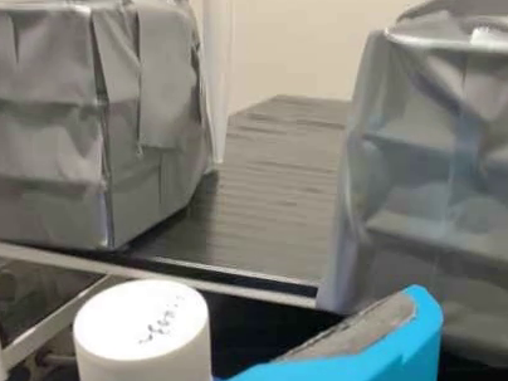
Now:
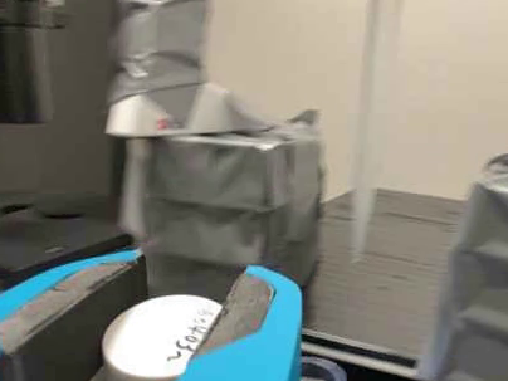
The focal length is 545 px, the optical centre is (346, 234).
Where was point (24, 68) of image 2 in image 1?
out of view
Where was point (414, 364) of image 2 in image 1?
[315, 292]
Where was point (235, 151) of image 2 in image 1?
[45, 19]
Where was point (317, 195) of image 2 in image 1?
[194, 89]
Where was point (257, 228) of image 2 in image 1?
[92, 129]
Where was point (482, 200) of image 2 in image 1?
[383, 58]
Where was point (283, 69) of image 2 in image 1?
out of view
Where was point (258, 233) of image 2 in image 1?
[95, 136]
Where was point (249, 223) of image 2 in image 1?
[81, 123]
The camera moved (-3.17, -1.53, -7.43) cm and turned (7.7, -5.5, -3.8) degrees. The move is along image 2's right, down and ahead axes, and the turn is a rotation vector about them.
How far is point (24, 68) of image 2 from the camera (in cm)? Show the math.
In image 1: out of view, so can't triangulate
Depth by eye ~ 40.3 cm
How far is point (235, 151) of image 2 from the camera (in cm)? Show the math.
In image 1: (45, 19)
Lens distortion: too large to triangulate
Depth by eye ~ 33.0 cm
